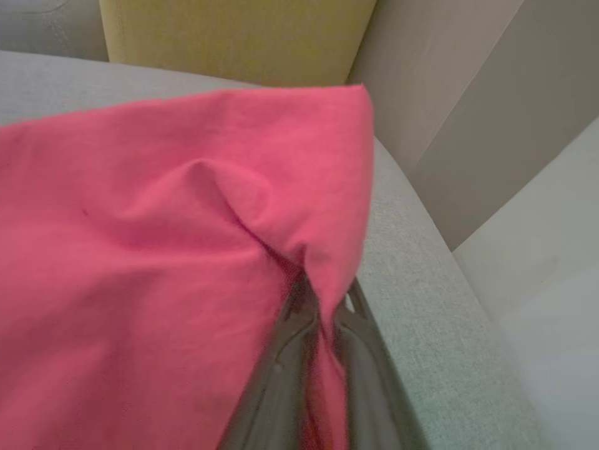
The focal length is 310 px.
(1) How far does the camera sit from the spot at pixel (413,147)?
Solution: 37.0 centimeters
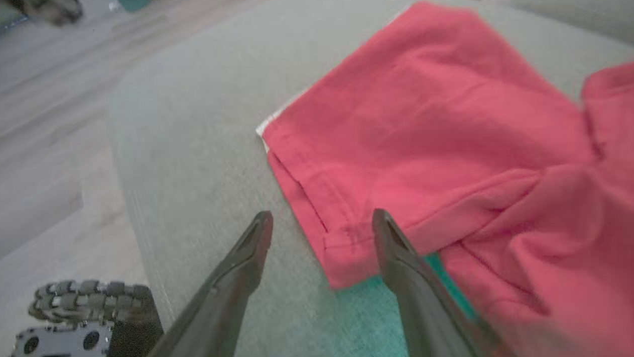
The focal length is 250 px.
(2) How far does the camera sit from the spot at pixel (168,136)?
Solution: 24.2 centimeters
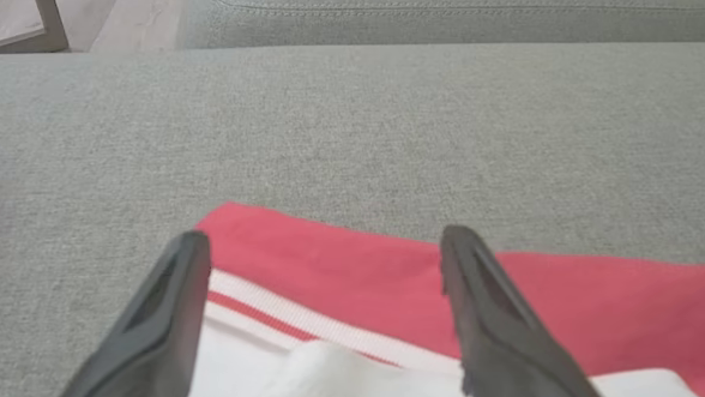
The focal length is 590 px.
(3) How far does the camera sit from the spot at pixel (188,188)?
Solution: 23.1 centimeters
